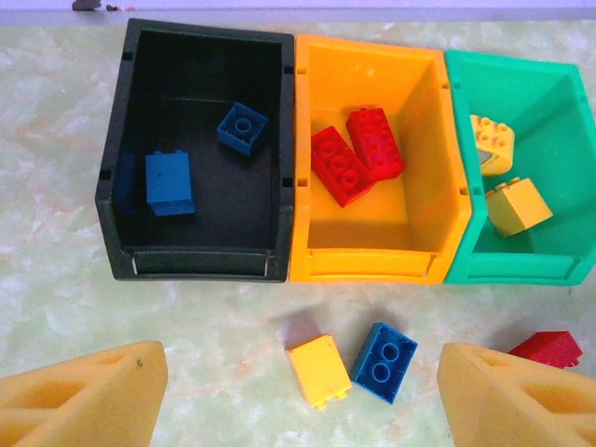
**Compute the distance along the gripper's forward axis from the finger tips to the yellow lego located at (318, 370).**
3.9 in

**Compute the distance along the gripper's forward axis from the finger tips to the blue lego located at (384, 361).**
4.7 in

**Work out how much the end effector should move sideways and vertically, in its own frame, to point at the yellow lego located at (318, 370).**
Right by 0.4 in, then down by 5.4 in

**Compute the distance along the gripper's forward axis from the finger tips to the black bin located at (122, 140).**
6.2 in

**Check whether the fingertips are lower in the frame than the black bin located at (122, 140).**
Yes

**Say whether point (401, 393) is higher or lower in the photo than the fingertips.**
Lower

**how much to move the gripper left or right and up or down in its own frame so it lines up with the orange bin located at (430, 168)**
Right by 3.9 in, then down by 1.2 in

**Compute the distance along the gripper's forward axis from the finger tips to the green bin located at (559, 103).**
10.2 in

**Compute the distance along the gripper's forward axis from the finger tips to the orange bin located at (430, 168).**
8.1 in

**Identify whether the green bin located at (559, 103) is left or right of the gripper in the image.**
Right

